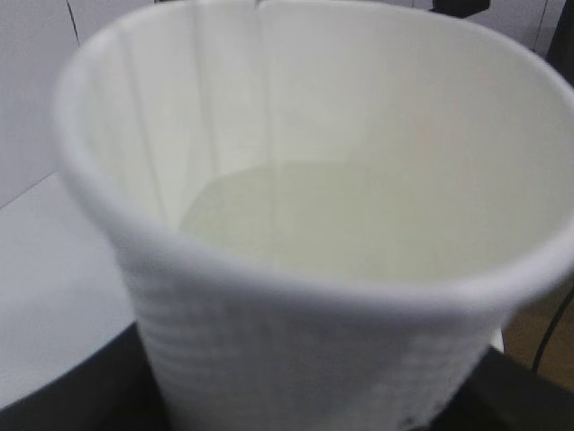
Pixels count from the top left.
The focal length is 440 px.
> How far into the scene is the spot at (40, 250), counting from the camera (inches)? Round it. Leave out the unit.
20
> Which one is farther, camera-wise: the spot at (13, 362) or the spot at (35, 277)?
spot at (35, 277)
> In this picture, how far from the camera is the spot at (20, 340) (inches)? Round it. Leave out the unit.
16
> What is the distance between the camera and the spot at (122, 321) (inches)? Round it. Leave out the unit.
17
